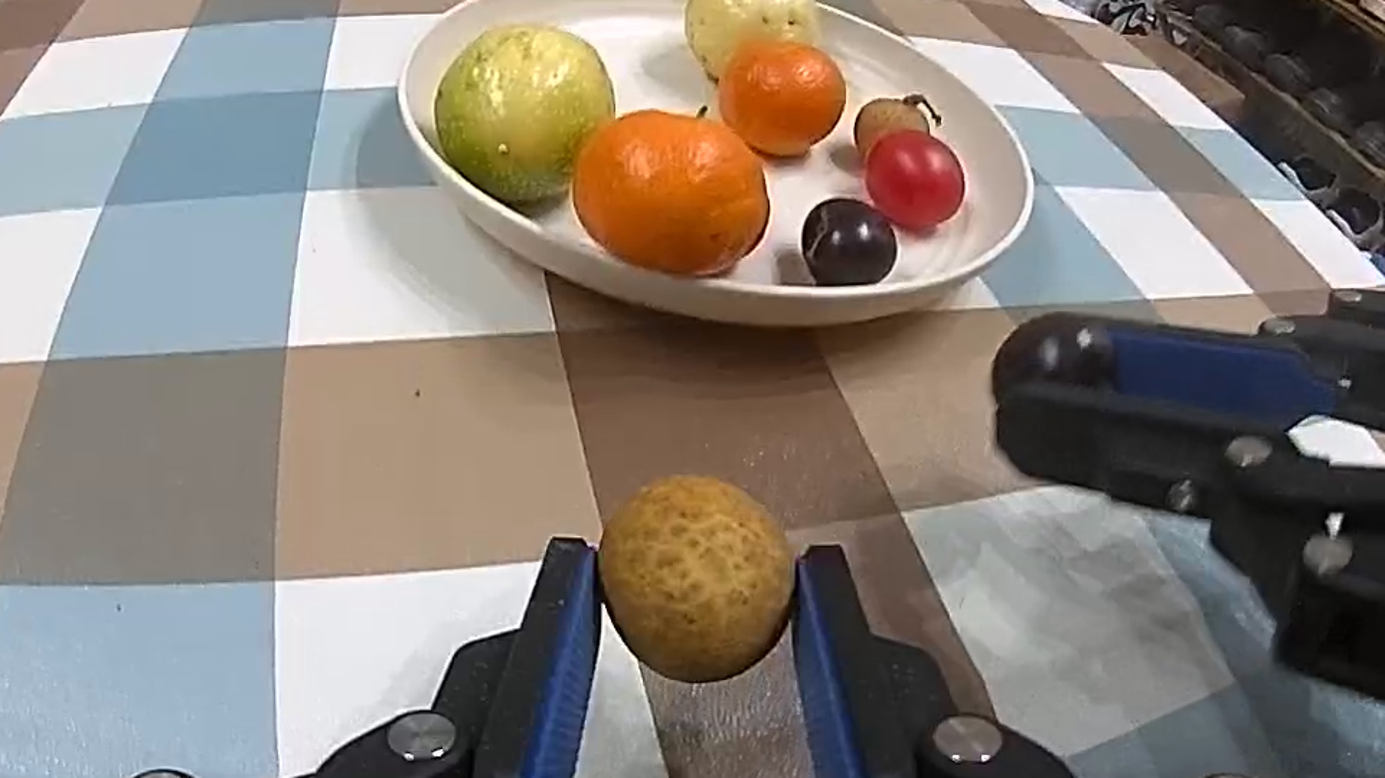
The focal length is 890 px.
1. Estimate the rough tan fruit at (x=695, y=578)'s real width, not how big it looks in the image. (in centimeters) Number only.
2.4
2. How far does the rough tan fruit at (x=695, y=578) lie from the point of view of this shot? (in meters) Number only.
0.103
